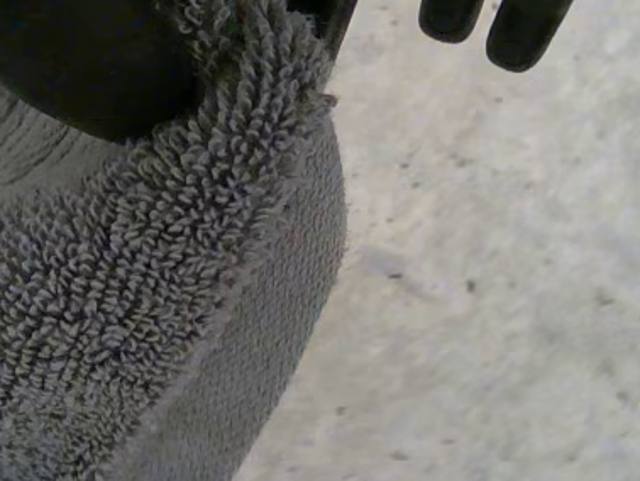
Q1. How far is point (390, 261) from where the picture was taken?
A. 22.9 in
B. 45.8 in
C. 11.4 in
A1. A

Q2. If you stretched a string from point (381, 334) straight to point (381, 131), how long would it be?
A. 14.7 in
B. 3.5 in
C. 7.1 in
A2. C

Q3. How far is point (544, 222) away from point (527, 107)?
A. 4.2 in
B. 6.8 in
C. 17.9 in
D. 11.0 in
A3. A

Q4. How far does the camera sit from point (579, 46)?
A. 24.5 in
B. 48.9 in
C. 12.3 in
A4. A

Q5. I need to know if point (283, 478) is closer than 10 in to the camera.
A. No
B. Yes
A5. A

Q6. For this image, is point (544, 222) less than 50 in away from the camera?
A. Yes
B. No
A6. A

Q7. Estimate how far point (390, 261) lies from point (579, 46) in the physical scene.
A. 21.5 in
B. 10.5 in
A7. B

